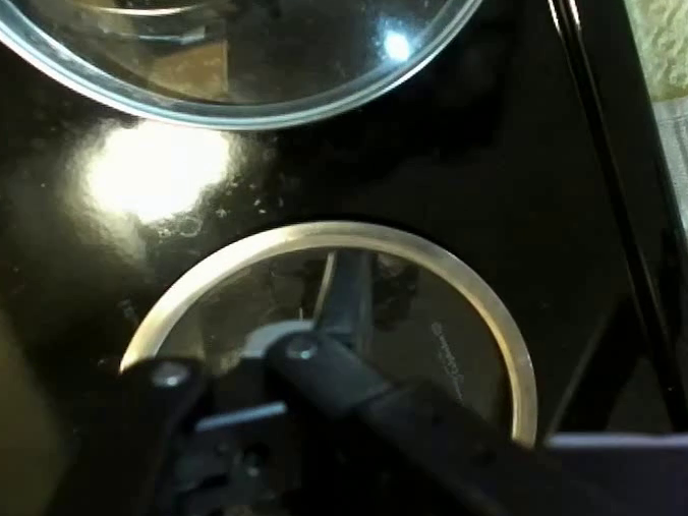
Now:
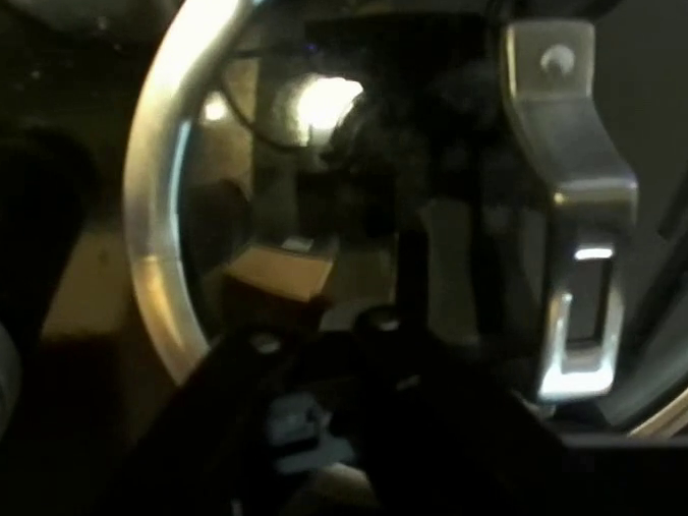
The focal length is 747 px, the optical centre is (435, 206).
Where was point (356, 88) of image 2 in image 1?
hidden
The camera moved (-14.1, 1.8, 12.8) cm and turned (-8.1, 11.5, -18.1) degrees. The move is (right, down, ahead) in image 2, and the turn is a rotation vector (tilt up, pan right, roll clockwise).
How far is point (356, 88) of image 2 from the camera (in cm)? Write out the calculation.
In image 1: hidden, so can't triangulate
Depth by eye ≈ 16.3 cm
